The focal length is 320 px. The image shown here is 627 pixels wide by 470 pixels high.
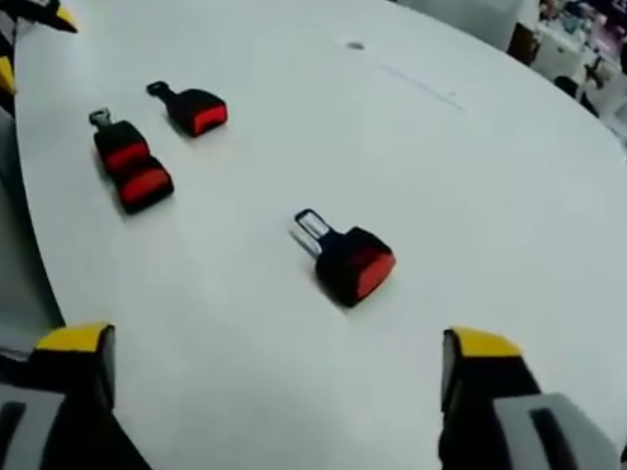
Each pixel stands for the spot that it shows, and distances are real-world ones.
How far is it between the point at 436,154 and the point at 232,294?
29.2 centimetres

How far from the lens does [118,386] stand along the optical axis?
17.2 centimetres

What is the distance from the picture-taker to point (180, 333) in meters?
0.206

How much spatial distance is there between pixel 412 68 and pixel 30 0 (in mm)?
634

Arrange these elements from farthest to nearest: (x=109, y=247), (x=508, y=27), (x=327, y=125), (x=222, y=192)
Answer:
1. (x=508, y=27)
2. (x=327, y=125)
3. (x=222, y=192)
4. (x=109, y=247)

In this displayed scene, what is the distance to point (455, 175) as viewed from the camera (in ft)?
1.154

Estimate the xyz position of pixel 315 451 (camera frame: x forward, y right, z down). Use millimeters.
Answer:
(175, 8, 143)

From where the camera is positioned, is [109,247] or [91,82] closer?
[109,247]

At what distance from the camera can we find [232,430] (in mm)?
175

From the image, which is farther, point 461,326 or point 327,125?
point 327,125

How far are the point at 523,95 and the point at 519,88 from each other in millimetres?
40

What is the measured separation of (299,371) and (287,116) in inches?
11.48

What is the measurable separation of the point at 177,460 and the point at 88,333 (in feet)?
0.490

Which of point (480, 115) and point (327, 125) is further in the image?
point (480, 115)

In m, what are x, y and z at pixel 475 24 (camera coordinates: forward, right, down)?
(0.849, 0.620, -0.707)

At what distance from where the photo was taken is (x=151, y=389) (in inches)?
7.00

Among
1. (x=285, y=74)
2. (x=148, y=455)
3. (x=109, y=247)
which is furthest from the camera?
(x=285, y=74)

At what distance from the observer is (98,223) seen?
24.3 cm

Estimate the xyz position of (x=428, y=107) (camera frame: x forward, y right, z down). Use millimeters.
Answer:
(441, 184, -187)

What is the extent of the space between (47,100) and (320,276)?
50.4 cm

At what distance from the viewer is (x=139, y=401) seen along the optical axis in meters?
0.171

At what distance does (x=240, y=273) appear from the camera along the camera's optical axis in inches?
9.56

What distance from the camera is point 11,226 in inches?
8.61
